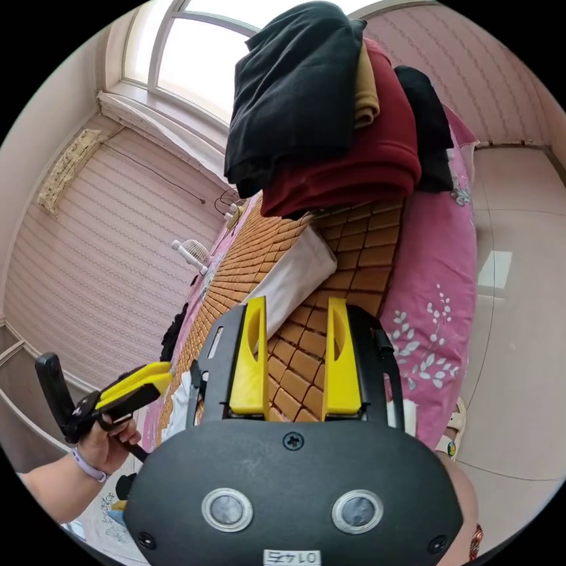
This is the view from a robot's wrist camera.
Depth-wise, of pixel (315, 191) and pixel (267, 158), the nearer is pixel (267, 158).
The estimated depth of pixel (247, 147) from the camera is 12.6 cm.
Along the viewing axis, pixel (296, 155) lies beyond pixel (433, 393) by 3.7 cm.
